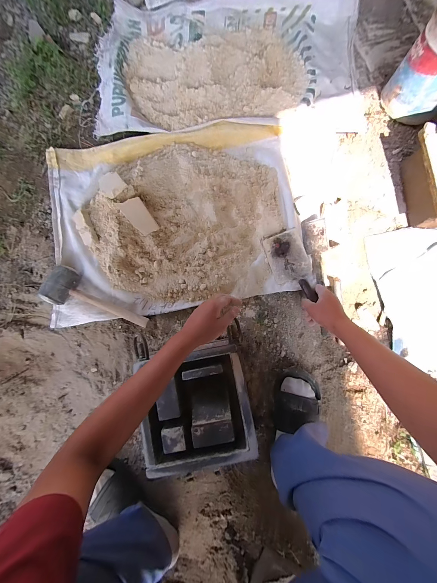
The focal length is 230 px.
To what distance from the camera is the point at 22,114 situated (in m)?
0.73

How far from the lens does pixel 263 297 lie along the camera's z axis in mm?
647

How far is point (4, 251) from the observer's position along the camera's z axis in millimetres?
674

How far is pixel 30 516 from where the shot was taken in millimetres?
244

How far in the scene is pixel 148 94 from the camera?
71.5 centimetres

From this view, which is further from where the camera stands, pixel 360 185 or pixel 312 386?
pixel 360 185

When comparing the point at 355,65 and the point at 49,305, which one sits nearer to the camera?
the point at 49,305

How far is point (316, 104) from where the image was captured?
70.6cm

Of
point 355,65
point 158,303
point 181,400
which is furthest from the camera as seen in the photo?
point 355,65

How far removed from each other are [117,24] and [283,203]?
85.2 cm

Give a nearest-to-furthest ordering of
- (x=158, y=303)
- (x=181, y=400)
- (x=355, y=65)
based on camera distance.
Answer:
(x=181, y=400) < (x=158, y=303) < (x=355, y=65)

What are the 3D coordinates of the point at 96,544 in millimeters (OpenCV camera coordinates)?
(-203, 419, 375)

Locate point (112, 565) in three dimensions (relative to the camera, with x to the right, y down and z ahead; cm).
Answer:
(-18.0, 46.6, 38.5)

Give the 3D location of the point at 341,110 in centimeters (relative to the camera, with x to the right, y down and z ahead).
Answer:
(38.3, -56.5, 70.4)

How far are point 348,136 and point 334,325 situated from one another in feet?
1.98

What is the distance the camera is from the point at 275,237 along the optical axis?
645 mm

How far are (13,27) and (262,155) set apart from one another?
97.4 centimetres

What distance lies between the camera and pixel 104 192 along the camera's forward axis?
632 millimetres

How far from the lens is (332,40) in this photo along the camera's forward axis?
0.74 metres

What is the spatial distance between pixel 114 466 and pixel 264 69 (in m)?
1.22

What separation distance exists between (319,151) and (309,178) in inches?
3.61

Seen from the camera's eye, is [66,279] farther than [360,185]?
No

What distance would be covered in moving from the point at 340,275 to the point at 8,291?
0.96 metres
